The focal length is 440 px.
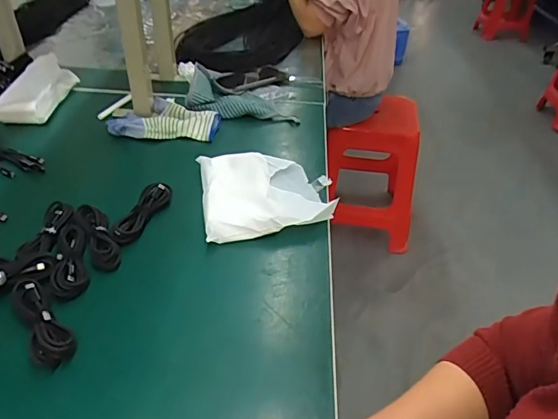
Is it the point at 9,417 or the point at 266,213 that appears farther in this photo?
the point at 266,213

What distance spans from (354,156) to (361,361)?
89.2 centimetres

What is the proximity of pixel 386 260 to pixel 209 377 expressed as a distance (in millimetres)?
1341

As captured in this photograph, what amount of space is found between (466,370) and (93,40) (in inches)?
48.08

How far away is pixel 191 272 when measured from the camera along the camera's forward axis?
20.11 inches

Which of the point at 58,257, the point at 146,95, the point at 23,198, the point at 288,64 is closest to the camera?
the point at 58,257

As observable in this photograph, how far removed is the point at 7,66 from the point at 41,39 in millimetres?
349

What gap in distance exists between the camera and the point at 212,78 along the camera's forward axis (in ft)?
2.80

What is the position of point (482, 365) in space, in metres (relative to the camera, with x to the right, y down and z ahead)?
(0.165, 0.126, 0.358)

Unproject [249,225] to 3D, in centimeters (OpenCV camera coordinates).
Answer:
(-3.7, 2.0, 55.3)

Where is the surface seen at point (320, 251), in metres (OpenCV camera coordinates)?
(0.052, 0.053, 0.552)

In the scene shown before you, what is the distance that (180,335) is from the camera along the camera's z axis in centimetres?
44.8

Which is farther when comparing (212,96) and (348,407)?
(348,407)

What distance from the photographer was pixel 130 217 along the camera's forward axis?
0.56 metres

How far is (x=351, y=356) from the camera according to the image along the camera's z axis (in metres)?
1.29

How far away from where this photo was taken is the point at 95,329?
1.457ft

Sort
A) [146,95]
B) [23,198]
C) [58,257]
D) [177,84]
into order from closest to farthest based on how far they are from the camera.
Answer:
1. [58,257]
2. [23,198]
3. [146,95]
4. [177,84]

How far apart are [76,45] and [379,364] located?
1.22 metres

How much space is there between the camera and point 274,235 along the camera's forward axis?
564 mm

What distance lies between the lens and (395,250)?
1.71 meters

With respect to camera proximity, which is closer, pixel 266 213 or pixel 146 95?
pixel 266 213

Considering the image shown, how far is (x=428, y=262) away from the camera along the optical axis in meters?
1.74

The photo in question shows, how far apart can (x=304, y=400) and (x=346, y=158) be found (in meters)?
1.56
